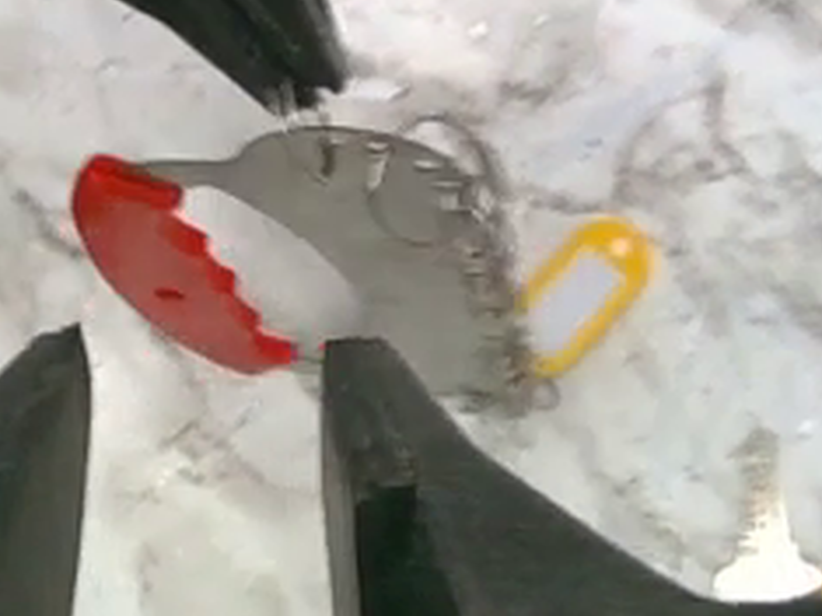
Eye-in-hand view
For a robot that picked up the yellow-tagged key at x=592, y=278, which way would it carry it to reach the red grip, left or right in the frame?
[A] left
[B] right
A
Is the yellow-tagged key narrower than a width of 1 centimetre?
[A] Yes
[B] No
B
